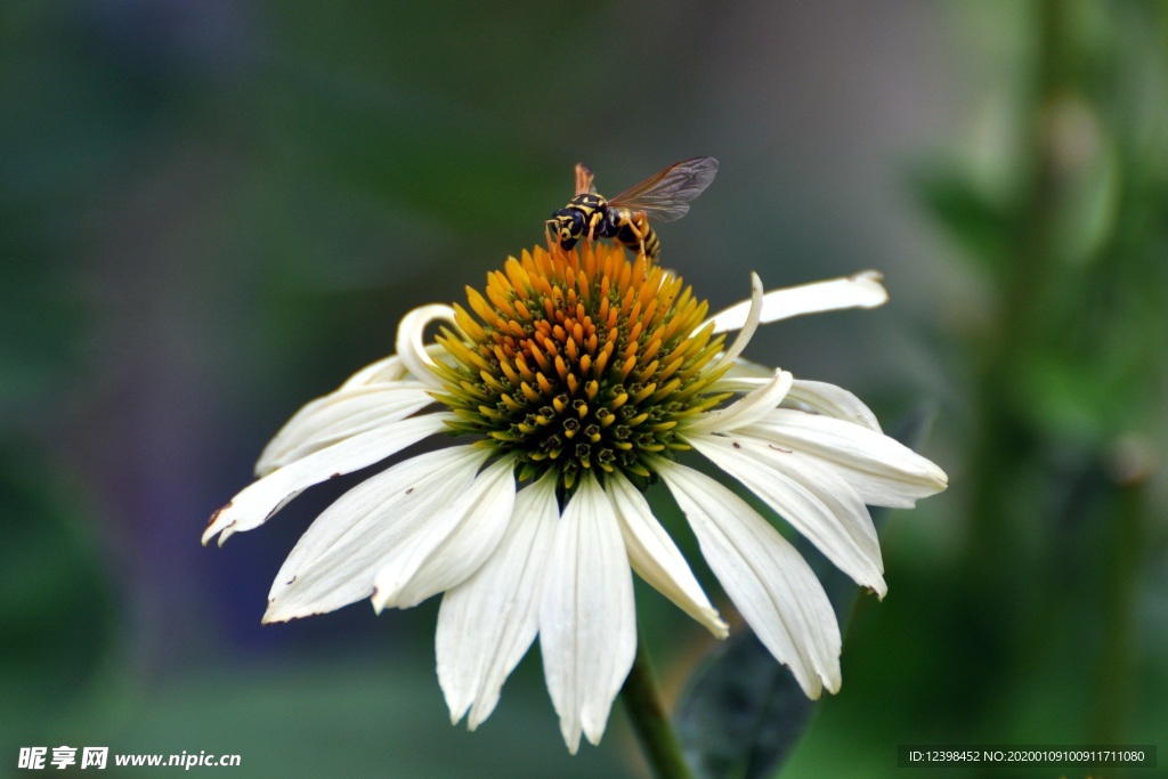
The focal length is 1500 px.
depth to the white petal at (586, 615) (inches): 6
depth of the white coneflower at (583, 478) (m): 0.16
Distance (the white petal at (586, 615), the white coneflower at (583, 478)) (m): 0.02
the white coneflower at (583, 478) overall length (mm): 76
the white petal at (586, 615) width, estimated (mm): 9
